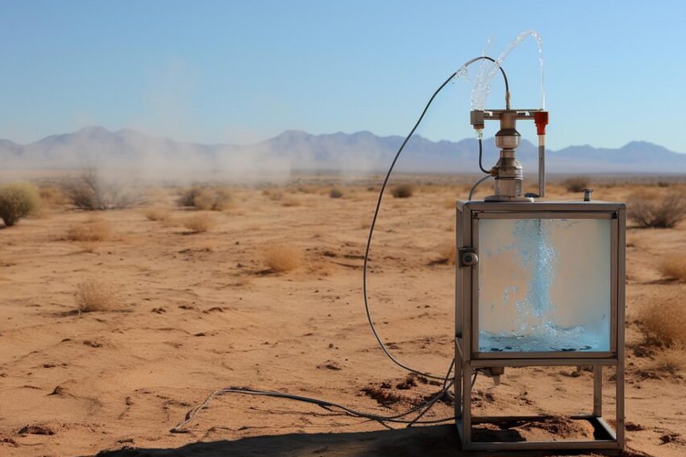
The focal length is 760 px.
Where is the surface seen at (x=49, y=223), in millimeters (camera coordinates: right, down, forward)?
(-7509, -134, 19409)

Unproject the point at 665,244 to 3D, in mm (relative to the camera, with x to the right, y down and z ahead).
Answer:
(6638, 326, 15519)

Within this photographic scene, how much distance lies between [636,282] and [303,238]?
696cm

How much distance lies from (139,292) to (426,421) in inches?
223

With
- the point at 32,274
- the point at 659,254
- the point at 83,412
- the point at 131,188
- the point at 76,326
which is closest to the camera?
the point at 83,412

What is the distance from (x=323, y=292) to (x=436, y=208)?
17.2 meters

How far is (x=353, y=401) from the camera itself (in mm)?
5201

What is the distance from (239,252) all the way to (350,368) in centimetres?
736

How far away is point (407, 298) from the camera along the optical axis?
934 cm

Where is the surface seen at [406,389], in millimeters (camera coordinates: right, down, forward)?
(457, 1155, 5418)

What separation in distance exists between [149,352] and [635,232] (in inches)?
569

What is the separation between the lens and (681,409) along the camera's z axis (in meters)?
4.94

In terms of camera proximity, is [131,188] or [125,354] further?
[131,188]

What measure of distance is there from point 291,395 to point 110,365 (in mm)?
1709

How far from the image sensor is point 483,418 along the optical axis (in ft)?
14.9

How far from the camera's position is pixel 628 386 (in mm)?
5571

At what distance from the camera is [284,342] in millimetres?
7088

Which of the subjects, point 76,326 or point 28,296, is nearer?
point 76,326

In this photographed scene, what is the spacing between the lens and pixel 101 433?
4520 millimetres

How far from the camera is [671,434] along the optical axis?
4.38m

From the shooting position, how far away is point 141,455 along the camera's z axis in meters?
4.04

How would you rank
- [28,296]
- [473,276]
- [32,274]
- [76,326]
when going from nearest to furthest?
[473,276]
[76,326]
[28,296]
[32,274]

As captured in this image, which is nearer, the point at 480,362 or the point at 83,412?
the point at 480,362
